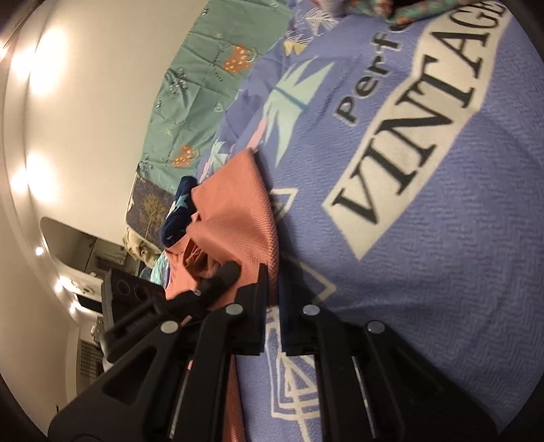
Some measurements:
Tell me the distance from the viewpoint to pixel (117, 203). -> about 138.6 centimetres
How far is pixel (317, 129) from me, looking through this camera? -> about 11.2 centimetres
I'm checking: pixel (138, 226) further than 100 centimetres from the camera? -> yes
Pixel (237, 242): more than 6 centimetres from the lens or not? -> yes
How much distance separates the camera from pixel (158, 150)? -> about 106.1 centimetres
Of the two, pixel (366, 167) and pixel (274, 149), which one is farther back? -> pixel (274, 149)
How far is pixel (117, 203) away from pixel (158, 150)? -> about 75.0 centimetres
